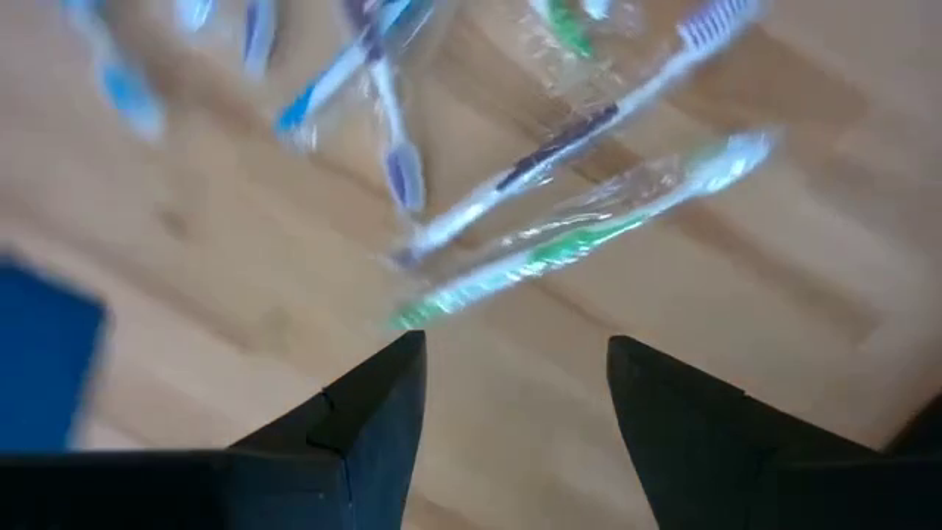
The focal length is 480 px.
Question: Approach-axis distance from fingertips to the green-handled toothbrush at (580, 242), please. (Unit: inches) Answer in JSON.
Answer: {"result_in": 4.6}

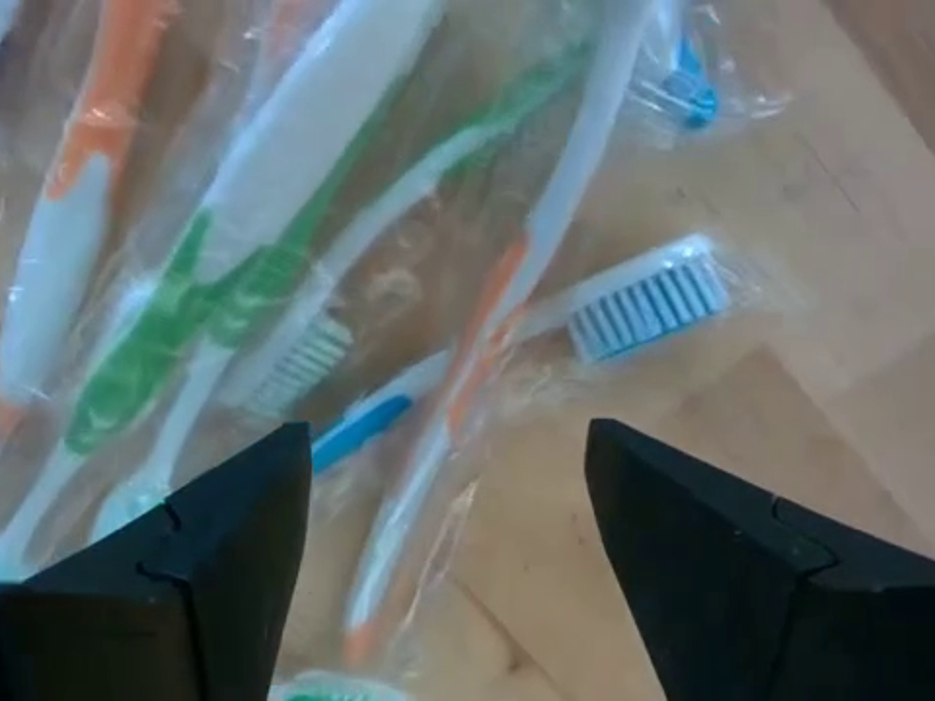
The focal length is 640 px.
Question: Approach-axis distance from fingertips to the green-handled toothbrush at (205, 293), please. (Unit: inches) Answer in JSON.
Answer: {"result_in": 1.0}

